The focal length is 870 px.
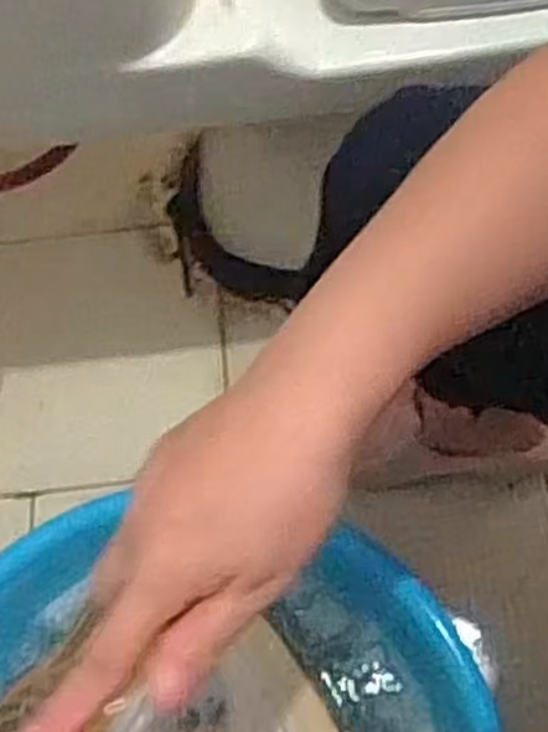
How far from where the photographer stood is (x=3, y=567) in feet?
2.34

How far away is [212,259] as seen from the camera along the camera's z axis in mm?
980

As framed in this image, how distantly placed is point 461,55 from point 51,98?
28.1 centimetres

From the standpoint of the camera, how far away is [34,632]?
74.9cm

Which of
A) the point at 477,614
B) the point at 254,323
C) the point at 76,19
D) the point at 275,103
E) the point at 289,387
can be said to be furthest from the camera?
the point at 254,323

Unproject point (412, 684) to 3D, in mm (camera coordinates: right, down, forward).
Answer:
(108, 247, 708)

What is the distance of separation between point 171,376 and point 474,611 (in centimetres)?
37.7

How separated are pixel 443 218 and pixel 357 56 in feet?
0.90

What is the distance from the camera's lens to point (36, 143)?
619mm

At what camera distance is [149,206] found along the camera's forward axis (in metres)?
1.02

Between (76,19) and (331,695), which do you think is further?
(331,695)

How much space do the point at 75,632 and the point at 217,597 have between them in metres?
0.46

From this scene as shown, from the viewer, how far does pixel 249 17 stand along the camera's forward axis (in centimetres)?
57.0

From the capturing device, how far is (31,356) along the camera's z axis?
3.579 feet

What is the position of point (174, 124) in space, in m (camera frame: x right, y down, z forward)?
(-0.073, -0.177, 0.623)

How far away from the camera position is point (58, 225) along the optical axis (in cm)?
100.4

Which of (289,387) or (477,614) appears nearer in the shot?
(289,387)

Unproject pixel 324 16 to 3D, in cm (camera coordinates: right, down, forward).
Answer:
(3.5, -24.5, 58.9)

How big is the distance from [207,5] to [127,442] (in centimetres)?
48.1

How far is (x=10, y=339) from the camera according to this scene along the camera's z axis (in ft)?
3.51

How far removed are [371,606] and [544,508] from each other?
0.754 feet

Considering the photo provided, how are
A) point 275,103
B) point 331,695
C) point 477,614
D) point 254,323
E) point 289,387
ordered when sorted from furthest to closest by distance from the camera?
point 254,323 → point 477,614 → point 331,695 → point 275,103 → point 289,387

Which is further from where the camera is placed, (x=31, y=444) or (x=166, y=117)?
(x=31, y=444)
